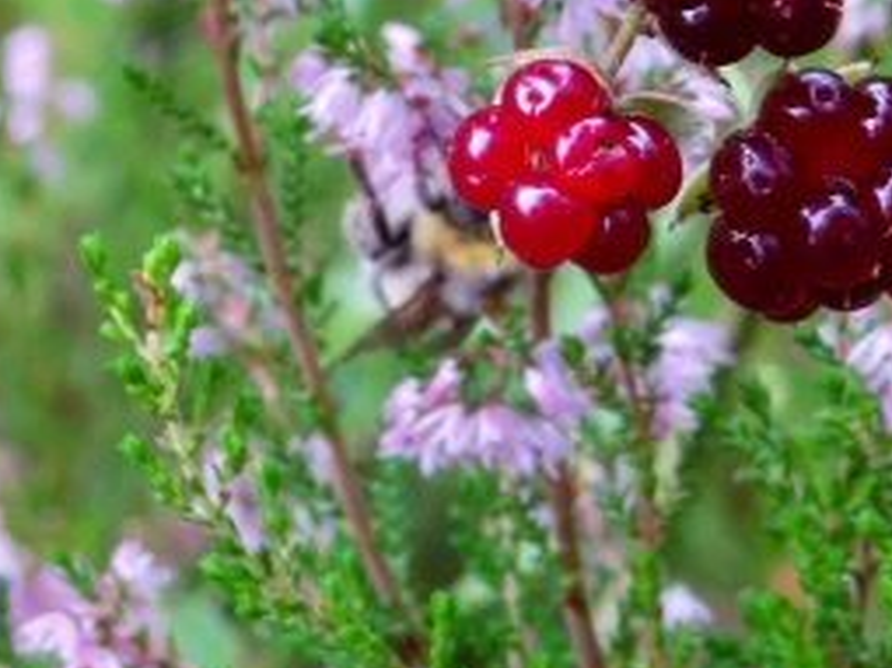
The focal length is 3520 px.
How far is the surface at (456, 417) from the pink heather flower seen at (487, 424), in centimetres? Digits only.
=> 0.2
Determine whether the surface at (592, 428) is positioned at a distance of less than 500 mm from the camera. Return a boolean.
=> True
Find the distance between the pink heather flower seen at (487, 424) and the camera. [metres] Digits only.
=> 0.255
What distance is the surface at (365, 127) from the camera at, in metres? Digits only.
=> 0.254
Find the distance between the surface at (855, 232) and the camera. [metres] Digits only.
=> 0.218
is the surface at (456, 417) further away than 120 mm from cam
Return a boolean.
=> True
